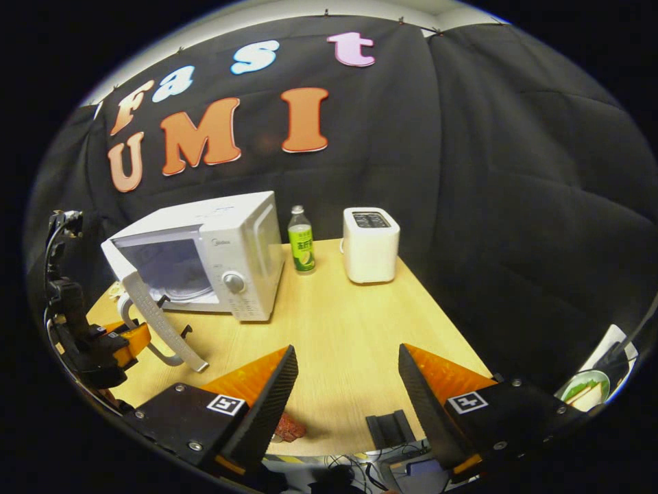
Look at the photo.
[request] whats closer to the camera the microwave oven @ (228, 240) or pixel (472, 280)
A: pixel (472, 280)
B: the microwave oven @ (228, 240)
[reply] B
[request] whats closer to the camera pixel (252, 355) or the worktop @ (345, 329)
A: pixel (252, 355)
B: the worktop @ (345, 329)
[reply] A
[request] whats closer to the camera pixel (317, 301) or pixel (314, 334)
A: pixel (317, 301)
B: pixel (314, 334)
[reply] B
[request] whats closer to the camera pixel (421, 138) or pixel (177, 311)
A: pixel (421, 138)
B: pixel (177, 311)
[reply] B
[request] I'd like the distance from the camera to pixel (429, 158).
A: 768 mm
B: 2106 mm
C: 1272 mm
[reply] A
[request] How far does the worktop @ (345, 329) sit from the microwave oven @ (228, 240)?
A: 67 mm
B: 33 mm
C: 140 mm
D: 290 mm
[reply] D
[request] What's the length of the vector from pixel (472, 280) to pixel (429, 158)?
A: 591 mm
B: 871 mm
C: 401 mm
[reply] A
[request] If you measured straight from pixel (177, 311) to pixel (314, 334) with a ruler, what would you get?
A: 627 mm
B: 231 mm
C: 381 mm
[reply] C
